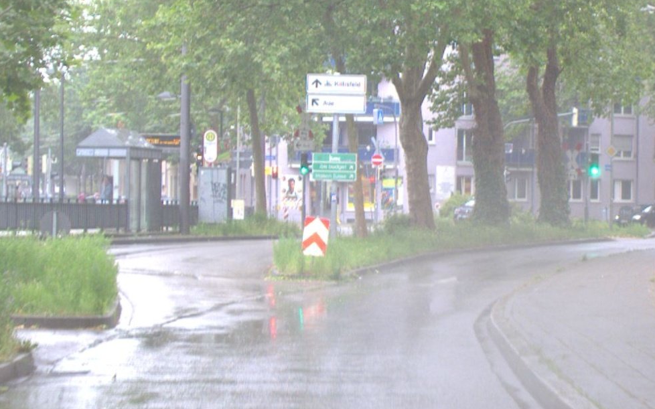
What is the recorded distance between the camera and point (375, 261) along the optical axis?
49.3m

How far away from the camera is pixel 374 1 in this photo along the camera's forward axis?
55723mm

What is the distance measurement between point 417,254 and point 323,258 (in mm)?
2899

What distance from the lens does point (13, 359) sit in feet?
59.9

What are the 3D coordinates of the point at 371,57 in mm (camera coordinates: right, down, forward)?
(1063, -3576, 55992)

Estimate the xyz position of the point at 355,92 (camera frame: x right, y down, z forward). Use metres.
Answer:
(0.65, -2.54, 52.25)

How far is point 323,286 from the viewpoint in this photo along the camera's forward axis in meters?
52.2

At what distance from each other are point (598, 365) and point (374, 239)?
122 ft

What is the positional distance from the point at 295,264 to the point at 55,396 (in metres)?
31.9

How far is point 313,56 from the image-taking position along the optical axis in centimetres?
5609

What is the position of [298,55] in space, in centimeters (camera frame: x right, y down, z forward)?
(-70, -357, 5555)

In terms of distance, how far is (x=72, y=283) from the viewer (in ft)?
89.4

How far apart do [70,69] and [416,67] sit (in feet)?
110

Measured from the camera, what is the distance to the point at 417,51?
56.4 metres

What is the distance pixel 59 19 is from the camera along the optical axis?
30614 mm

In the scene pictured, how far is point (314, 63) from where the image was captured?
55557 millimetres
